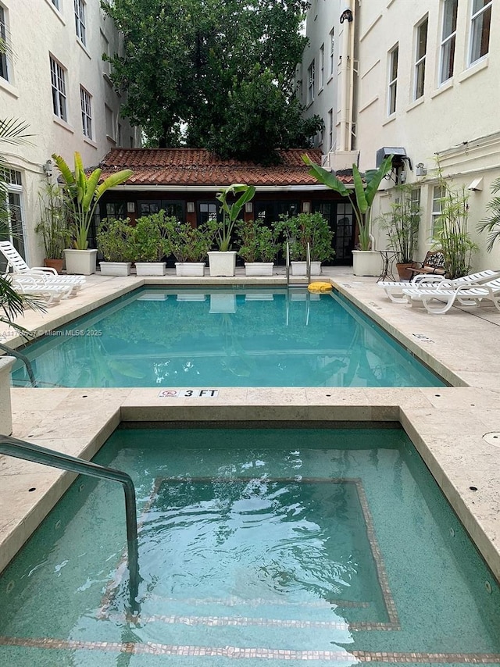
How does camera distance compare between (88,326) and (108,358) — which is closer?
(108,358)

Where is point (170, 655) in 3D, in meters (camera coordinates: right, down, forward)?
(-0.34, 1.37, 2.26)

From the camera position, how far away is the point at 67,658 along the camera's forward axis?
2234mm

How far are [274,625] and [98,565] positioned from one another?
103 centimetres

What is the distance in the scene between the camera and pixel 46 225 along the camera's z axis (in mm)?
14602

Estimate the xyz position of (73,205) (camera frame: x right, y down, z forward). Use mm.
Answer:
(-4994, -3643, 15031)

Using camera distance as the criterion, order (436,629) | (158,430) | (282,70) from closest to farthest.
(436,629)
(158,430)
(282,70)

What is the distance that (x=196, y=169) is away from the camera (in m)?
19.1

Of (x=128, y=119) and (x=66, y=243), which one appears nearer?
(x=66, y=243)

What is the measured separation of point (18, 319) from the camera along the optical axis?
27.0 feet

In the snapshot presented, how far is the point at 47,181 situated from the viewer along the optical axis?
14766 mm

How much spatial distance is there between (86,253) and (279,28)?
13225 mm

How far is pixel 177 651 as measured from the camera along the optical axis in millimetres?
2281

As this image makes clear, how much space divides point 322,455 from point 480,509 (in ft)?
4.86

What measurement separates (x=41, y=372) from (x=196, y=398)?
9.11 feet

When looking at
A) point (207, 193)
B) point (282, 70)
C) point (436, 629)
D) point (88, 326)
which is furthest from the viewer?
point (282, 70)

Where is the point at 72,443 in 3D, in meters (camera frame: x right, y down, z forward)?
(-1.25, 0.77, 3.74)

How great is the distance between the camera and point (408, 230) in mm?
14016

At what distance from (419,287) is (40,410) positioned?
7.00 m

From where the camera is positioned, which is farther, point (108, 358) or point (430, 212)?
point (430, 212)

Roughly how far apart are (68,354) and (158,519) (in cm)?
473

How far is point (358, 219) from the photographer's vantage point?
1511 centimetres

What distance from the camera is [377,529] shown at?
10.5 ft
